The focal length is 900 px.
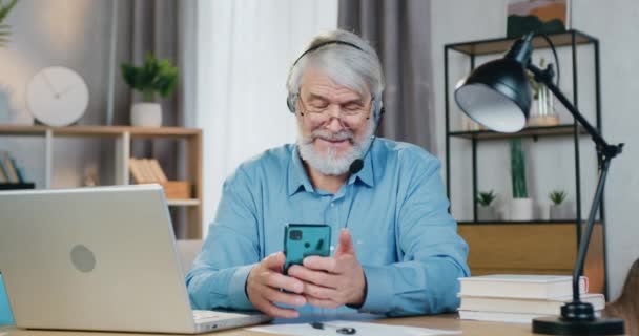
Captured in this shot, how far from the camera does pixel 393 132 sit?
13.9 ft

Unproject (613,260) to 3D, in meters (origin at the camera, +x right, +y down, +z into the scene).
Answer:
(1.28, 0.41, 3.94)

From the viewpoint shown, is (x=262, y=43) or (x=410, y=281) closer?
(x=410, y=281)

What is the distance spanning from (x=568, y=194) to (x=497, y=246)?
1.44ft

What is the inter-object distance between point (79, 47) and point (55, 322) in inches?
145

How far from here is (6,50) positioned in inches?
190

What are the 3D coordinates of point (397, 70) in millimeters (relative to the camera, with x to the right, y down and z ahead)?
(370, -460, 4266)

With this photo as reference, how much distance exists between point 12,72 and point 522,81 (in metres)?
3.95

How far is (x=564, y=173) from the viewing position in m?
4.07

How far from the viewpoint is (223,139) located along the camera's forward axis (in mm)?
4875

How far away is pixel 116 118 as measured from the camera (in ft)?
16.7

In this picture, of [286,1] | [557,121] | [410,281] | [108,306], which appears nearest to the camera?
[108,306]

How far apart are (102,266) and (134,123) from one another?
327cm

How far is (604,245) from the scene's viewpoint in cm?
394

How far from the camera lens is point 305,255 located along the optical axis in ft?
5.41

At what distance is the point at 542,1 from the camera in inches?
161

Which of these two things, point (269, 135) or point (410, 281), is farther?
point (269, 135)

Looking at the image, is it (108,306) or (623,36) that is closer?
(108,306)

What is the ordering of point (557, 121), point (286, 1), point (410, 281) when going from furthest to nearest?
point (286, 1), point (557, 121), point (410, 281)

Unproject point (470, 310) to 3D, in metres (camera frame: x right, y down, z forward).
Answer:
(0.29, 0.27, 1.73)

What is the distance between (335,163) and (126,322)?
0.82 meters

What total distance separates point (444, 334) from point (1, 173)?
11.8ft

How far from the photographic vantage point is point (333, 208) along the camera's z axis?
2.25 meters
